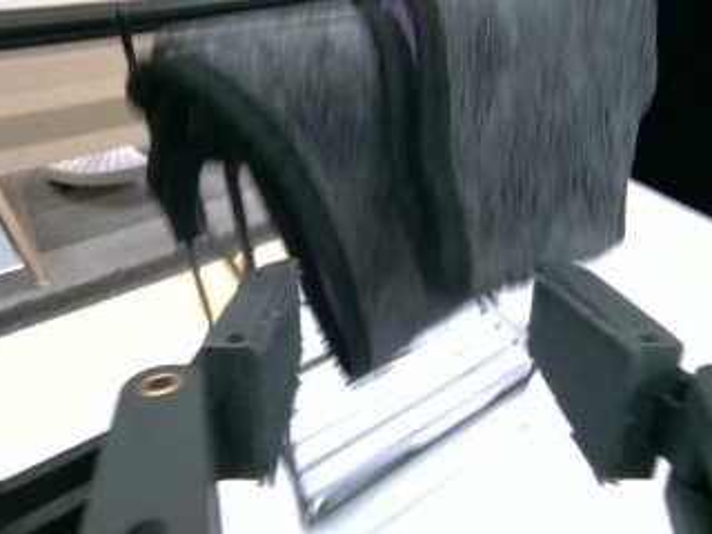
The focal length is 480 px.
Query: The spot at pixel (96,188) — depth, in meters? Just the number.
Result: 1.760
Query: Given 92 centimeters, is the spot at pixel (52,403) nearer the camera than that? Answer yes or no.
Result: Yes
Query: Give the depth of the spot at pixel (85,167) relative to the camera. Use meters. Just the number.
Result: 1.667
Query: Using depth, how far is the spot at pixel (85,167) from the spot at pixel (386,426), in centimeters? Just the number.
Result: 169.0
